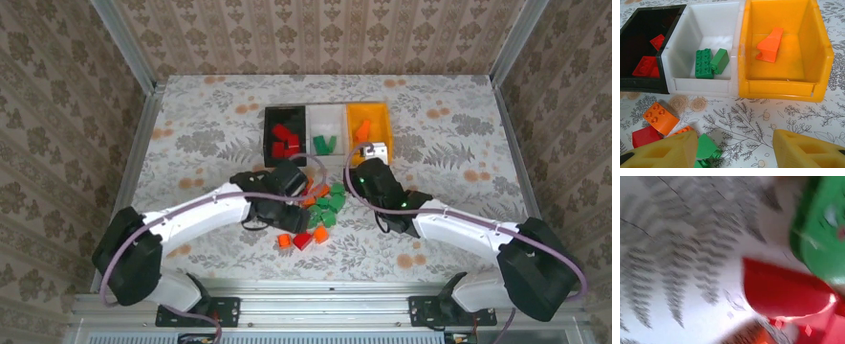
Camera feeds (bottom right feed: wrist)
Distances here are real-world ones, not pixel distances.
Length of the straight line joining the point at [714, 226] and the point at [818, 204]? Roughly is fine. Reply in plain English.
6 centimetres

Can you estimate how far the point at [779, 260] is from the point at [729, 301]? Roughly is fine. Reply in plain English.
Straight line: 4 centimetres.

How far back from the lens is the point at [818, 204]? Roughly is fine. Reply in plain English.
11 centimetres, roughly.

